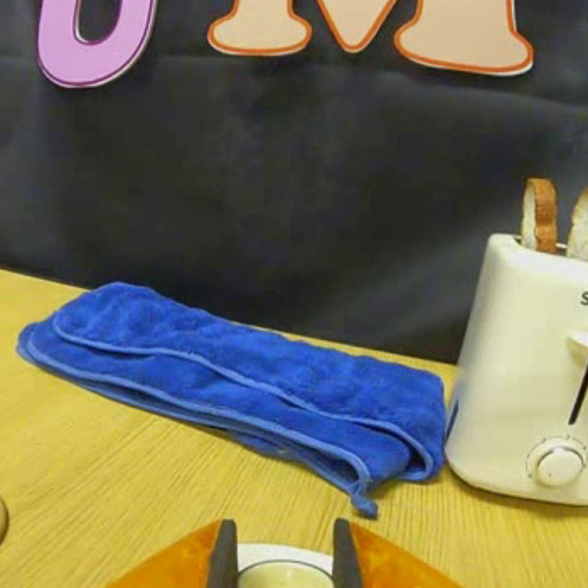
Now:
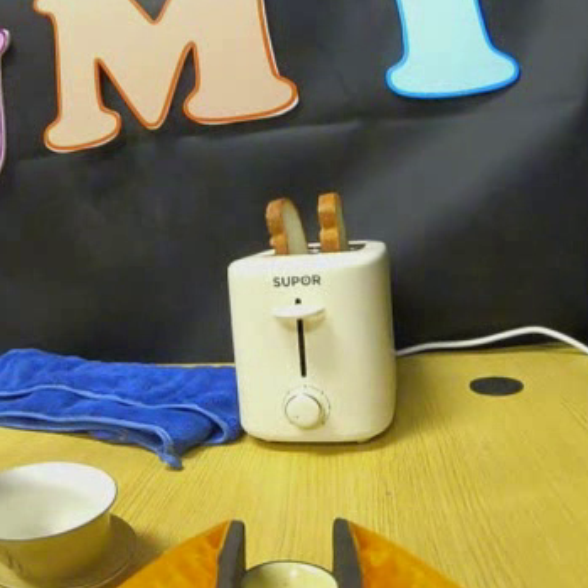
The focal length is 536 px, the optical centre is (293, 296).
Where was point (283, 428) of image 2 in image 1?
[517, 481]
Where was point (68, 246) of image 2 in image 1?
[203, 169]
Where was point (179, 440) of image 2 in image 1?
[377, 476]
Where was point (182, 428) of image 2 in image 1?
[382, 459]
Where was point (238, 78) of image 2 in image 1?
[467, 21]
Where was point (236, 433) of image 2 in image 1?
[439, 471]
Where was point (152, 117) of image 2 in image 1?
[353, 38]
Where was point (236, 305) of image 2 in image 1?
[501, 308]
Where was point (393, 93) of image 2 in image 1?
out of view
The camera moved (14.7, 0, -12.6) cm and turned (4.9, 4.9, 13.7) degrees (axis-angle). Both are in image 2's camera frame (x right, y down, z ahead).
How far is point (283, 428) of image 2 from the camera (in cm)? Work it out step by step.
Match in image 1: (517, 481)
Lens distortion: too large to triangulate
Estimated depth ~ 42.6 cm
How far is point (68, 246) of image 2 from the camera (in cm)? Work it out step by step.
Match in image 1: (203, 169)
Lens distortion: too large to triangulate
Estimated depth ~ 78.2 cm
